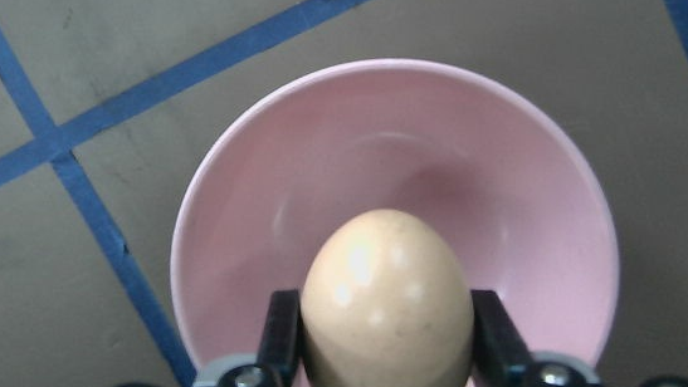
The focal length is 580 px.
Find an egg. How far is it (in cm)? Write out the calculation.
Pixel: (386, 302)
Endpoints: (302, 312), (472, 312)
Apparent size = 472 − 302 = 170 px
Actual size ≈ 4.1 cm
Distance from the camera = focal length × actual size ÷ apparent size = 580 × 4.1 ÷ 170 = 14.0 cm
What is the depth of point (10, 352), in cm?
24.0
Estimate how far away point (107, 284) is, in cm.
23.5
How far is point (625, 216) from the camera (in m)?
0.22
